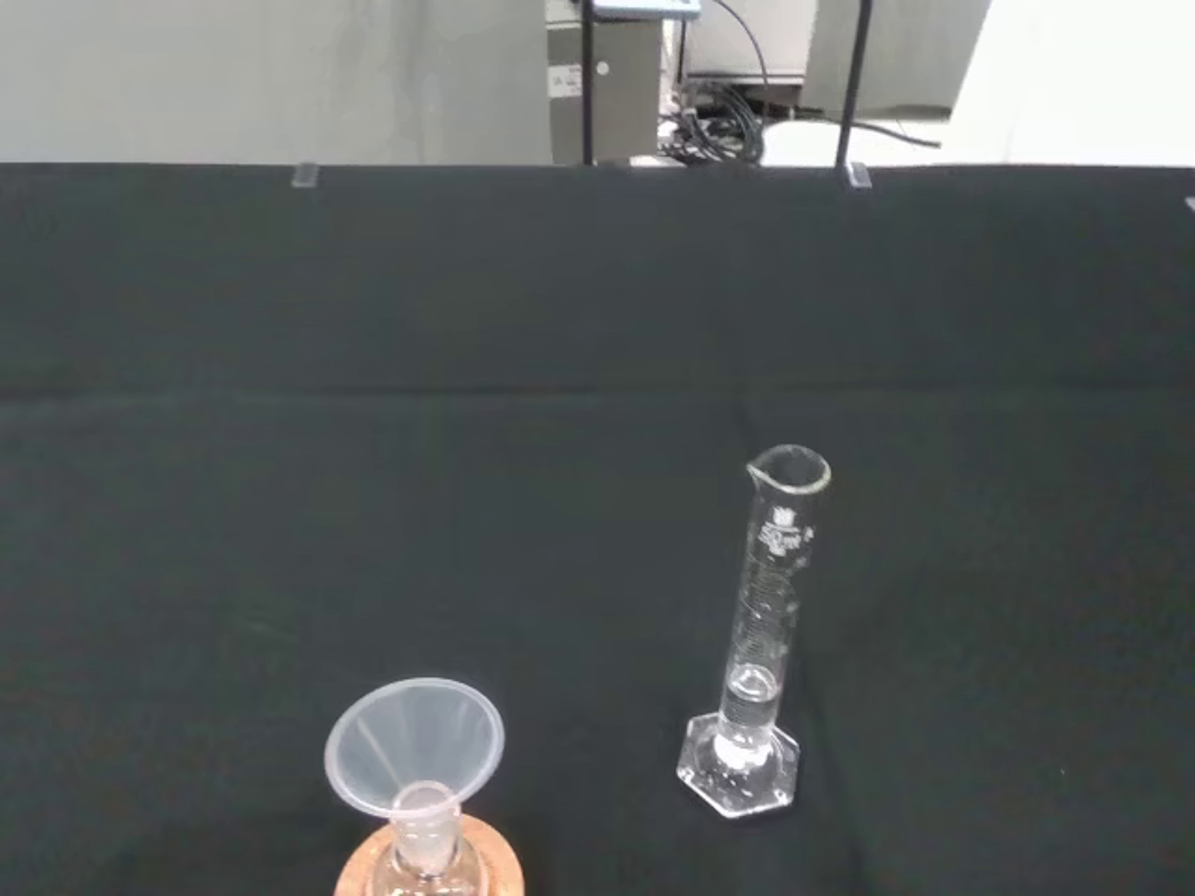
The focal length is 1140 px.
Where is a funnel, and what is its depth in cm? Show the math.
Pixel: (413, 751)
Edge pixels: (331, 785), (482, 785)
Span in pixels = 482 − 331 = 151 px
True span ≈ 5.4 cm
Depth = focal length × true span / span in pixels = 1140 × 5.4 / 151 = 40.8 cm
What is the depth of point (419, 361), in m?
0.809
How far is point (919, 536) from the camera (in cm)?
69.1
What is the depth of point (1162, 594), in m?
0.662
